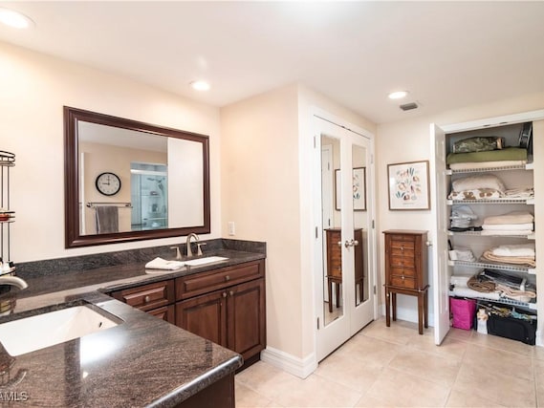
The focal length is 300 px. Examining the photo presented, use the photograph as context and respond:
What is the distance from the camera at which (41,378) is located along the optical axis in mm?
754

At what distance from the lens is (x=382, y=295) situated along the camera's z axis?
3.65 metres

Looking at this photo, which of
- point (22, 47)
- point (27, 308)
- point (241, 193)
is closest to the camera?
point (27, 308)

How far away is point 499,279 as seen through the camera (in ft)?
9.92

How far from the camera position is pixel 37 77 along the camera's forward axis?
73.4 inches

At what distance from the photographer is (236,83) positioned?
7.81 feet

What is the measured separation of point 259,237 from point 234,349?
0.92m

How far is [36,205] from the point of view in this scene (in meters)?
1.86

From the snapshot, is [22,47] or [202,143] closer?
[22,47]

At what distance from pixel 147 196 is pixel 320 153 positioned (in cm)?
150

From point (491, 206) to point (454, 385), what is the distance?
6.26 ft

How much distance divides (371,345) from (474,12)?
8.76ft

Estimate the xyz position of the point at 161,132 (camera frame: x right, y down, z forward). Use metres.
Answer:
(-0.94, -0.60, 2.49)

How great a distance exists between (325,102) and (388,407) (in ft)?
7.82

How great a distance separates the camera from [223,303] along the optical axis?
88.6 inches

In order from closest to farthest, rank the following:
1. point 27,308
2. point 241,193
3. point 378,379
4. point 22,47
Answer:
point 27,308
point 22,47
point 378,379
point 241,193

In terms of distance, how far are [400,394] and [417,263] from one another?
136 centimetres

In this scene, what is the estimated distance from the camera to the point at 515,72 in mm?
2291

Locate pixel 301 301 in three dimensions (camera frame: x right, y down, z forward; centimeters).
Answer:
(23, 77, 237)

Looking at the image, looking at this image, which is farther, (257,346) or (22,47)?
(257,346)

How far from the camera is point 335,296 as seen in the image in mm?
2781

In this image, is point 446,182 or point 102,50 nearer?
point 102,50

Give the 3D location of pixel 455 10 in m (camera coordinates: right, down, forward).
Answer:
(0.95, -1.00, 1.55)
